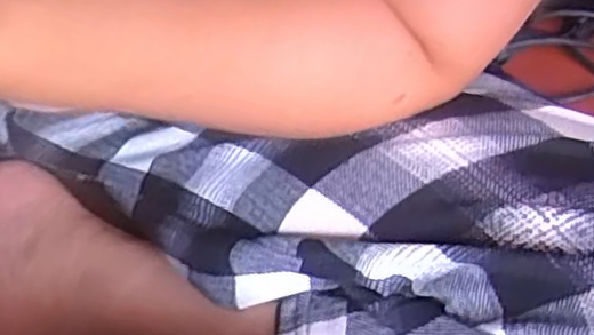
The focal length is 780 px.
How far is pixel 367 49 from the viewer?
285 mm

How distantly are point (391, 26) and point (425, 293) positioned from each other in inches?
3.93

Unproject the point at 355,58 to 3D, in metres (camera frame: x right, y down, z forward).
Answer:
(0.021, -0.039, 0.282)

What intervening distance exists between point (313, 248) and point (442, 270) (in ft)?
0.172

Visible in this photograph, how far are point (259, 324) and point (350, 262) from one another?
71mm

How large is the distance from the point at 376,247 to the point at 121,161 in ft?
0.573

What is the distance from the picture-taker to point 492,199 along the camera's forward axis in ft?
0.927

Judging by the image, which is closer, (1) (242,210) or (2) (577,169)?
(2) (577,169)

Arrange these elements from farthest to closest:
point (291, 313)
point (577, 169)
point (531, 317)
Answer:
point (291, 313) > point (577, 169) > point (531, 317)

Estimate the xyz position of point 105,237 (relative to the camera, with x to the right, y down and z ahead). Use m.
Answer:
(-0.093, 0.034, 0.411)

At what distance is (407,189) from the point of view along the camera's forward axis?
0.986ft

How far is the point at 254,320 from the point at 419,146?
0.108 m

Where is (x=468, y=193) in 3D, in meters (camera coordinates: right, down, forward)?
(0.064, 0.010, 0.288)

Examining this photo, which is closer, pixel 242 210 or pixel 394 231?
pixel 394 231

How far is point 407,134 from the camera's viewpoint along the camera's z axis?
316 millimetres

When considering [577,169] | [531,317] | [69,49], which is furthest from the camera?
[577,169]

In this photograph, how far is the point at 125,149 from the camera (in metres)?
0.411

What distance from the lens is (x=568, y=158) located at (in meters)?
0.292

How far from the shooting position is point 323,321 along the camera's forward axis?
0.315 m

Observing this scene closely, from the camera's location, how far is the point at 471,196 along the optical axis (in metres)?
0.287

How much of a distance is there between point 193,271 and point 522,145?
15.3 centimetres

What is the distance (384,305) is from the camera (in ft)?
0.981
